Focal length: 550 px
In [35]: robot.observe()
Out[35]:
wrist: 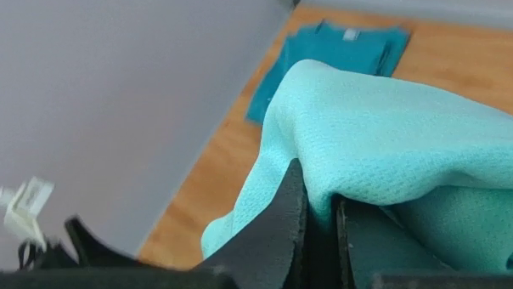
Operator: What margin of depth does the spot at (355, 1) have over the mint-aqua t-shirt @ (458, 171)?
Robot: Roughly 32.1 inches.
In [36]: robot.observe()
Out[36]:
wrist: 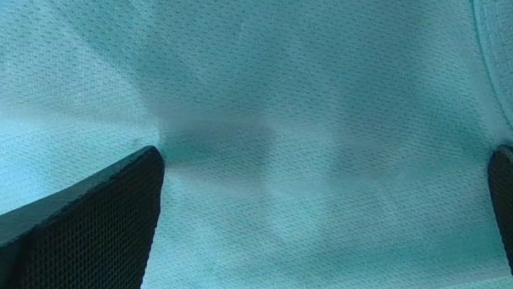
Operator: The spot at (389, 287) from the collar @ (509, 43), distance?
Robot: Roughly 3.1 inches.
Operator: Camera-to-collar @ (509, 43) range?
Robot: Roughly 4.9 inches.
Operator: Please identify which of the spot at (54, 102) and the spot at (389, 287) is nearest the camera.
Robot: The spot at (54, 102).
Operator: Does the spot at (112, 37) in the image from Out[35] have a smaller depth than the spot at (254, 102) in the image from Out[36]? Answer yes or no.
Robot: No.
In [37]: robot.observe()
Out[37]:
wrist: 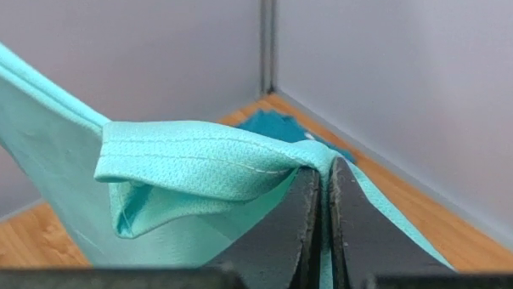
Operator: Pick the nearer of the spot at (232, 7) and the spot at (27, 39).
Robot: The spot at (27, 39).
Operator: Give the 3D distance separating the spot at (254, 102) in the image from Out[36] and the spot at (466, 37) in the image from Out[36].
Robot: Roughly 2.1 inches.
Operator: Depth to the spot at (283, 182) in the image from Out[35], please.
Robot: Roughly 4.7 inches.
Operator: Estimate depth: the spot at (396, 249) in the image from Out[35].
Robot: Roughly 3.2 inches.
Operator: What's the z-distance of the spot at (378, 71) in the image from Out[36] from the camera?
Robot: Roughly 5.1 inches.
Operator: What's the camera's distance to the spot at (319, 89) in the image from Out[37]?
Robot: Roughly 44.9 inches.
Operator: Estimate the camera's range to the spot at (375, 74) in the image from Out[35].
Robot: Roughly 32.1 inches.
